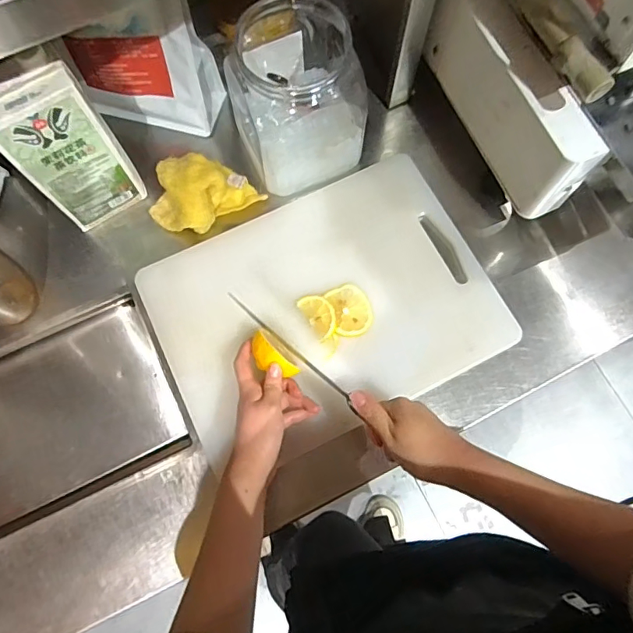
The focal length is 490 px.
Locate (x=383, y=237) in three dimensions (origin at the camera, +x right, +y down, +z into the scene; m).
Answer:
(0.082, -0.097, 0.601)

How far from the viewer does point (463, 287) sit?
1.943 ft

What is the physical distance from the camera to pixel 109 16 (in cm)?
55.2

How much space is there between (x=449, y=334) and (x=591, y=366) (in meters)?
1.148

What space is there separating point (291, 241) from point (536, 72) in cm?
31.4

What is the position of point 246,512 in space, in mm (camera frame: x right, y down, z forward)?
(-60, 169, 419)

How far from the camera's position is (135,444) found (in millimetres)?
582

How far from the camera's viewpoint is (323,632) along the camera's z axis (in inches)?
18.06

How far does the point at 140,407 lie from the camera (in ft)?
1.956

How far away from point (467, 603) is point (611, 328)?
0.371 m

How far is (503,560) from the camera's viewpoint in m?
0.534

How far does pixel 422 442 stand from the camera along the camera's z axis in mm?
412

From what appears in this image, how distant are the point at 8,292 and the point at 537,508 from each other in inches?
23.11

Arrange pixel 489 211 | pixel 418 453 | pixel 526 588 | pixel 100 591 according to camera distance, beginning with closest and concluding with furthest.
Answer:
pixel 418 453 → pixel 526 588 → pixel 100 591 → pixel 489 211

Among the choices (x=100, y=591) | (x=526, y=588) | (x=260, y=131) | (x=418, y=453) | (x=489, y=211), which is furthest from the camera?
(x=489, y=211)

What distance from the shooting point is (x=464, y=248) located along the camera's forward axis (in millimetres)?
608

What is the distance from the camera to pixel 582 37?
17.39 inches

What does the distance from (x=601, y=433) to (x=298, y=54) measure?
136.8 cm

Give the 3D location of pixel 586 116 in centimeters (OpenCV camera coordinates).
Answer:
(26.4, -19.5, 48.3)

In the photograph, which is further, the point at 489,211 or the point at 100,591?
the point at 489,211

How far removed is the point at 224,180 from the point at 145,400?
0.290 metres

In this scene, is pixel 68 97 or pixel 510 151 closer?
pixel 68 97
